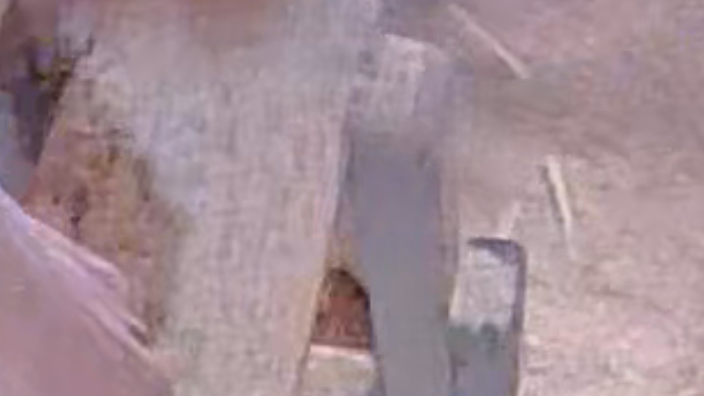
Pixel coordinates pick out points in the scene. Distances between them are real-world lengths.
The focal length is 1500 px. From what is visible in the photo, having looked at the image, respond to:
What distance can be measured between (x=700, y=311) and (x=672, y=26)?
0.491 meters

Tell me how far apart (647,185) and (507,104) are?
19.6 centimetres

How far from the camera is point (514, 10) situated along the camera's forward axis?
6.481 ft

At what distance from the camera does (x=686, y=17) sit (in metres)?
2.043

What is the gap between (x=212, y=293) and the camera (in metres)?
0.691

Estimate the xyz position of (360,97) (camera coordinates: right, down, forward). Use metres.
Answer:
(0.004, -0.052, 0.775)

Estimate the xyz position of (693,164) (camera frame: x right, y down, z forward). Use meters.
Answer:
(0.424, -0.042, 1.878)

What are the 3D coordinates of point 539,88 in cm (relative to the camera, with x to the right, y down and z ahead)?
(23.5, -13.8, 188.8)

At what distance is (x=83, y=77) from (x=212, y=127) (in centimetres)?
7.2

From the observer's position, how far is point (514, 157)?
1.792 metres

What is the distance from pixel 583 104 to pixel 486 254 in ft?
3.112

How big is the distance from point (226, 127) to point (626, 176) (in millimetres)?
1148

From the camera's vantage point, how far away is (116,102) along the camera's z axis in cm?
74.2

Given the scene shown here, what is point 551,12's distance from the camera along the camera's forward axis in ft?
6.551

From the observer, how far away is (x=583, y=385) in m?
1.539

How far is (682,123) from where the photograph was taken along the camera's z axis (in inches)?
75.86

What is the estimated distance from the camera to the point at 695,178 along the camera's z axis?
1.864m
